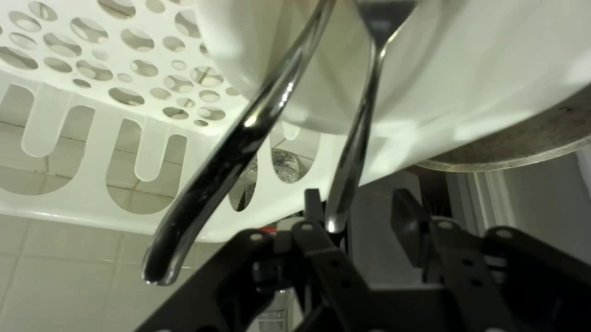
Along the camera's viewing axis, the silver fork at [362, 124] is 14.5 centimetres out.
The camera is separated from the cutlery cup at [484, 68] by 12.6 centimetres.
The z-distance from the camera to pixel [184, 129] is 34.4 centimetres.
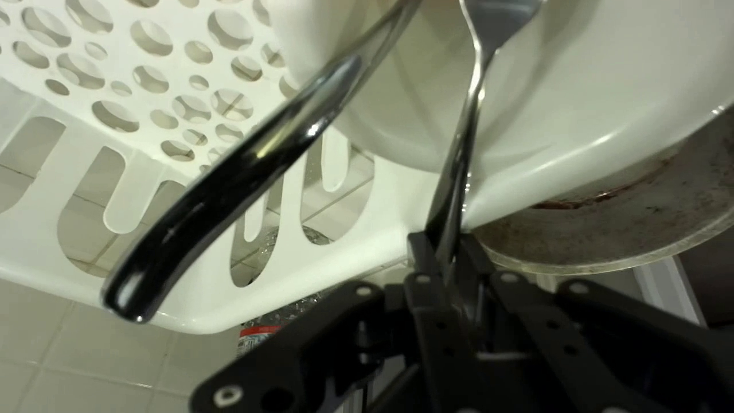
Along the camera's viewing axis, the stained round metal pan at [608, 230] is 30.2 centimetres out.
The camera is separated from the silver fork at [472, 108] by 13.9 centimetres.
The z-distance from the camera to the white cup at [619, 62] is 12.4 centimetres.
